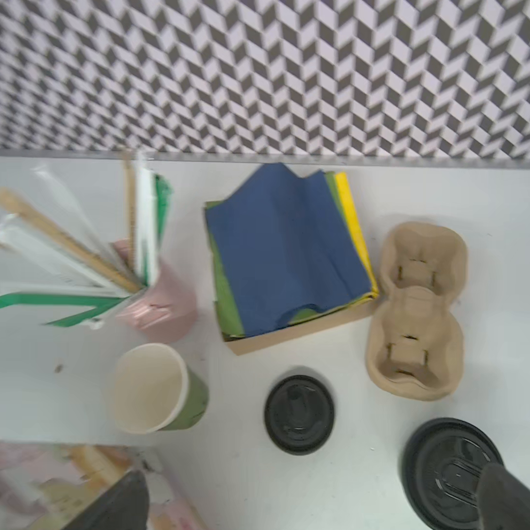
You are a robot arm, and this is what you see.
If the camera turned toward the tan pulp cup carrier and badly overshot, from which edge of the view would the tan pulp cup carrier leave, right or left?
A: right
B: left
B: left

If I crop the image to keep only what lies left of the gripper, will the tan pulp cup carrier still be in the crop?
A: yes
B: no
B: no

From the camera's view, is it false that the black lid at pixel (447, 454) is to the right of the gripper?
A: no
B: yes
A: no

